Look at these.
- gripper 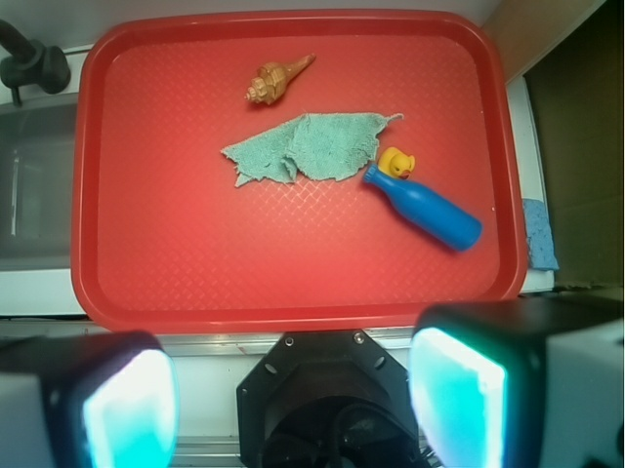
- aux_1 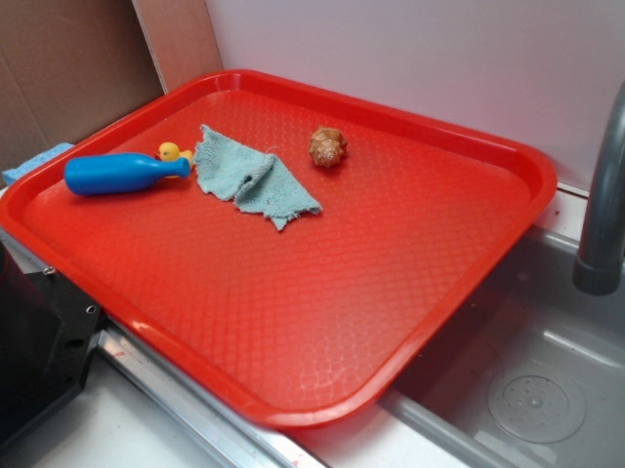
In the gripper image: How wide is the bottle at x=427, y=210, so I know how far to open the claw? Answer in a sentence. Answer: The breadth of the bottle at x=427, y=210 is about 0.032 m.
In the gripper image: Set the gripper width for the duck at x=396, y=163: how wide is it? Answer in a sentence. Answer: The physical width of the duck at x=396, y=163 comes out to 0.032 m.
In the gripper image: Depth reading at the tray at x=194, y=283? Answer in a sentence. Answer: Seen from the camera, the tray at x=194, y=283 lies at a depth of 0.300 m.
